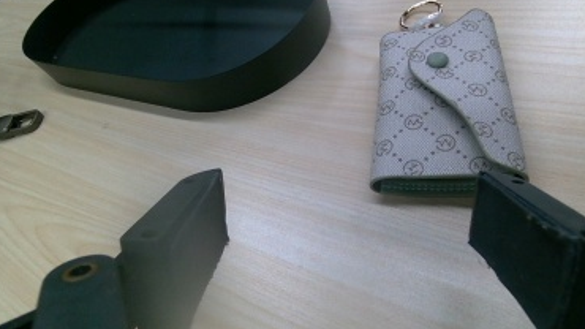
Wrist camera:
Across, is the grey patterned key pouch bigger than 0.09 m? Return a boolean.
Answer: false
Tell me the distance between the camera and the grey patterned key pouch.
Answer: approximately 0.153 m
